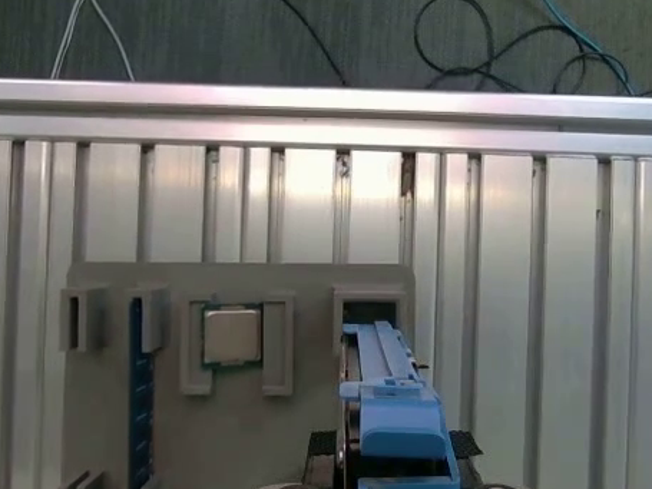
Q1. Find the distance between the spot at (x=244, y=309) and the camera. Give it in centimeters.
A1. 33.2 cm

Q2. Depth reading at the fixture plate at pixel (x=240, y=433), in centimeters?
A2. 33.8 cm

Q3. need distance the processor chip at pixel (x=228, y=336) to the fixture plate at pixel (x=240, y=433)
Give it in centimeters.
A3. 5.9 cm

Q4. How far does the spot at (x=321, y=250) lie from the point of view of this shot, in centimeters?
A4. 34.6 cm

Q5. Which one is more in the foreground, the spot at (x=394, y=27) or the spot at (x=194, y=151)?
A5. The spot at (x=194, y=151)

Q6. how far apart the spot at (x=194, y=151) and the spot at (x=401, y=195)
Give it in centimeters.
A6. 13.0 cm

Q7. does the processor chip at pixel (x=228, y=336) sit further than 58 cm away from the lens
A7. No

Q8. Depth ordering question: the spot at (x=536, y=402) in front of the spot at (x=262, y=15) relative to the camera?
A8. Yes

